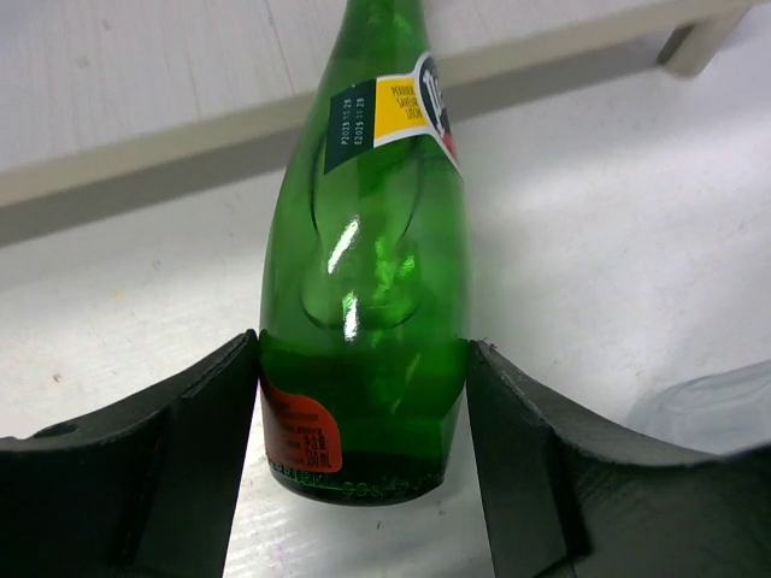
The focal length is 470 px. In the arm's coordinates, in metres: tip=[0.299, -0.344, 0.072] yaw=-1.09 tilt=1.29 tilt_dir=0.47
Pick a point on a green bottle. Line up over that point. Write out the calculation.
Green bottle: at (365, 346)
Spot straight below the gripper: (365, 348)
Offset right in the image: about 0.001 m
Offset up in the image: about -0.007 m
Image right, in the arm's axes = (cos(yaw), sin(yaw)) = (cos(-1.09), sin(-1.09)) = (0.462, -0.887)
Image up, in the arm's axes = (-sin(yaw), cos(yaw)) = (0.887, 0.462)
Move = offset right * image right + offset up * image up = 0.001 * (0.462, -0.887) + (-0.007) * (0.887, 0.462) = (-0.006, -0.004) m
Target = tip + move = (0.299, -0.344) + (-0.006, -0.004) = (0.293, -0.348) m
Length of the move = sqrt((-0.006)^2 + (-0.004)^2) = 0.007 m
Lined up to begin with (within 0.02 m)? 0.007 < 0.02, so yes
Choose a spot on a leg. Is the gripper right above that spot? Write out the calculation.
Leg: at (692, 47)
Spot straight below the gripper: (365, 348)
Offset right in the image: about 0.162 m
Offset up in the image: about 0.169 m
Image right, in the arm's axes = (cos(yaw), sin(yaw)) = (cos(-1.09), sin(-1.09)) = (0.462, -0.887)
Image up, in the arm's axes = (-sin(yaw), cos(yaw)) = (0.887, 0.462)
Move = offset right * image right + offset up * image up = 0.162 * (0.462, -0.887) + 0.169 * (0.887, 0.462) = (0.225, -0.066) m
Target = tip + move = (0.299, -0.344) + (0.225, -0.066) = (0.524, -0.410) m
Length of the move = sqrt(0.225^2 + (-0.066)^2) = 0.234 m
Lined up (within 0.02 m)? 0.234 >= 0.02, so no
